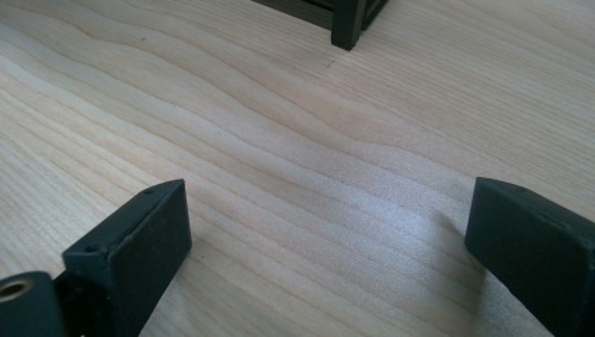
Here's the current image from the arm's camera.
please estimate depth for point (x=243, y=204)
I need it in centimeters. About 10.3 centimeters.
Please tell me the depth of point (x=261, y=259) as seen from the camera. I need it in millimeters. About 94 millimeters.
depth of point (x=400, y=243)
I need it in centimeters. About 9.5 centimeters.
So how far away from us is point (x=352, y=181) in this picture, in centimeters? About 10.6 centimeters.
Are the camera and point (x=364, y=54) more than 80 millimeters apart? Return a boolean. True
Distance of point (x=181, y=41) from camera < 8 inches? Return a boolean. True
